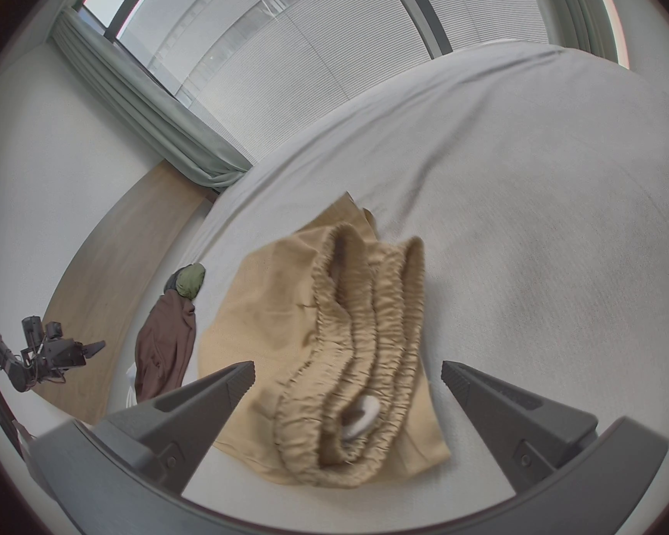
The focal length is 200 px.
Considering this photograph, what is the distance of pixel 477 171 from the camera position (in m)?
0.155

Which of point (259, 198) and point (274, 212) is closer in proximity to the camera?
point (274, 212)

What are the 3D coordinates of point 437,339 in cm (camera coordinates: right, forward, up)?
(6.5, 11.4, -4.6)

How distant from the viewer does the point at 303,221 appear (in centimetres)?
30.0

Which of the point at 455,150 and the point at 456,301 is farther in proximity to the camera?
the point at 455,150

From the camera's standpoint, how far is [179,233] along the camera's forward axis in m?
1.029

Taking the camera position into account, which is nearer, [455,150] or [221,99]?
[455,150]

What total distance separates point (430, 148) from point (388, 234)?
0.145m

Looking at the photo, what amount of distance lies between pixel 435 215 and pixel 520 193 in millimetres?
78

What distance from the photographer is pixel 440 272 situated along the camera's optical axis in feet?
0.442

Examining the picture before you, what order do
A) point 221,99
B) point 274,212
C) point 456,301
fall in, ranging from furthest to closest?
point 221,99
point 274,212
point 456,301

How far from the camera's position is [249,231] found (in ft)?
1.425

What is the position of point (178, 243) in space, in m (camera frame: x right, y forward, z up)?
(-0.922, 1.007, 0.137)

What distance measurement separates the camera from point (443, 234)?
0.148m

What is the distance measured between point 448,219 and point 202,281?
0.558 m

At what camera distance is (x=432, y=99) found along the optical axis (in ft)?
0.998

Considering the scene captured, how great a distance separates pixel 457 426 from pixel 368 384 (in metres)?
0.057

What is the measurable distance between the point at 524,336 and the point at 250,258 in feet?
0.947

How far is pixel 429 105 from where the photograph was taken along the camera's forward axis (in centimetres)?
29.4

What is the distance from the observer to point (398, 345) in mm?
108

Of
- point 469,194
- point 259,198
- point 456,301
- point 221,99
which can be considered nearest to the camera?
point 456,301

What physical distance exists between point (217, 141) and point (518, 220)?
1.445 meters

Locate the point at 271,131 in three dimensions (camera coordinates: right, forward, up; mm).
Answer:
(-398, 1064, 832)
